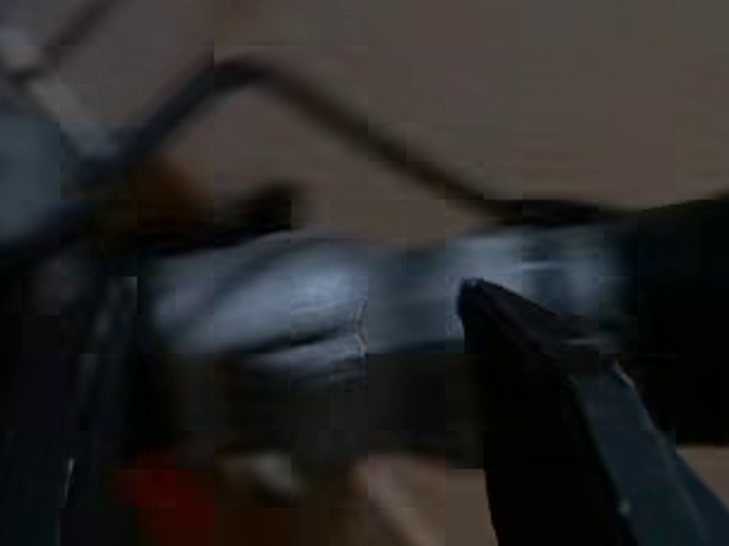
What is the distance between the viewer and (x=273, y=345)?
244 mm

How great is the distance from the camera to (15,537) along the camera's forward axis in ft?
0.23

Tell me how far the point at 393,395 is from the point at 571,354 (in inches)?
6.00

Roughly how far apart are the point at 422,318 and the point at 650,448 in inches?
6.18

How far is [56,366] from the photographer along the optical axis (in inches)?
3.39

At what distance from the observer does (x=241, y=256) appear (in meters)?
0.25

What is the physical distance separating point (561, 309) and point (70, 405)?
0.17 m

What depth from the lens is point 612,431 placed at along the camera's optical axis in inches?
3.40

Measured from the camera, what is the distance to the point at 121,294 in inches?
4.11

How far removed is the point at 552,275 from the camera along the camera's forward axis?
0.24 meters

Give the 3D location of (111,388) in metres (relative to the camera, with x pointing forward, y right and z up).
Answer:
(0.089, -0.023, -0.011)

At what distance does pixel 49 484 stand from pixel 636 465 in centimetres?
4.6

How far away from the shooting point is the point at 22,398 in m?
0.08

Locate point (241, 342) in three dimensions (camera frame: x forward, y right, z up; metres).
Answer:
(0.243, -0.030, -0.017)

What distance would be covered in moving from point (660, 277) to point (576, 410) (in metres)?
0.16

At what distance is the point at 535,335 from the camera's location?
0.10 meters

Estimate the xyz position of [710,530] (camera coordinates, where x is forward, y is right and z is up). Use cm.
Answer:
(8.0, 2.5, -1.9)
